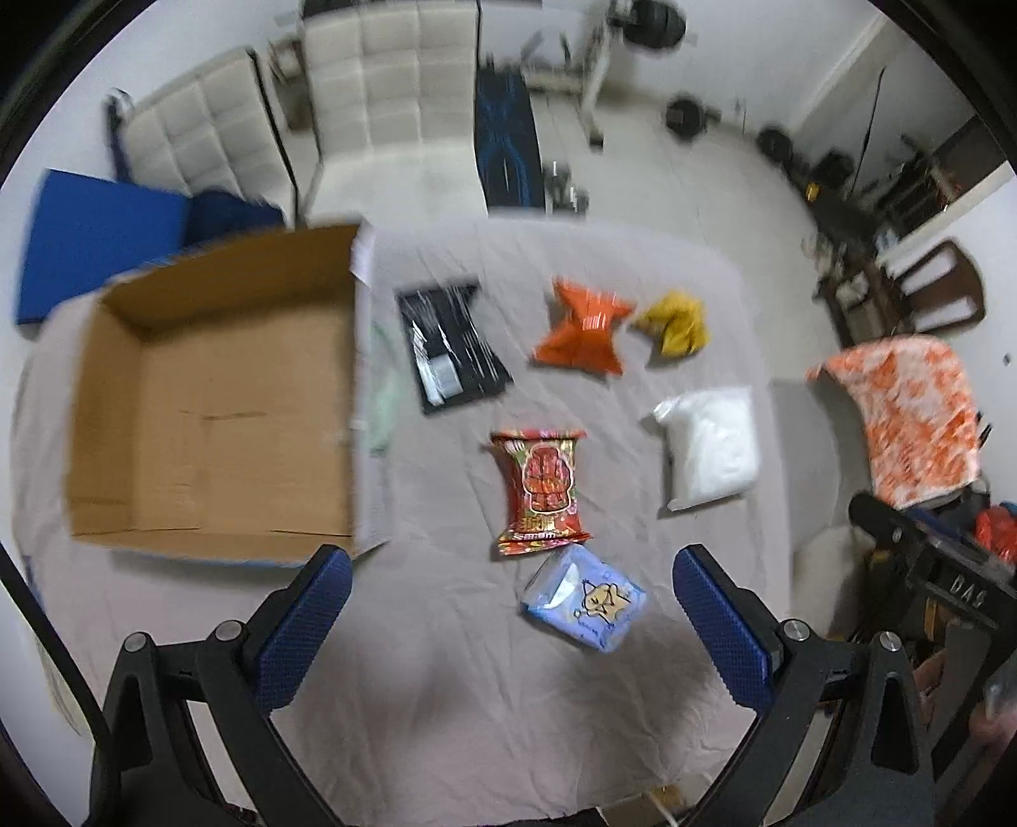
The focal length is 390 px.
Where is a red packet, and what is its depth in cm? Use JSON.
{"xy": [541, 487], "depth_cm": 32.0}
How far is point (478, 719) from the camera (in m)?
0.29
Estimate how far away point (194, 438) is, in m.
0.30
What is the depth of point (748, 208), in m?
1.50
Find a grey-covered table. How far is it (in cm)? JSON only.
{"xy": [445, 688], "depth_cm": 29.3}
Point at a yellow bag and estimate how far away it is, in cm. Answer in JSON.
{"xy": [674, 322], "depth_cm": 35.6}
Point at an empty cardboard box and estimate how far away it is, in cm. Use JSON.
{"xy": [210, 395], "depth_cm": 31.2}
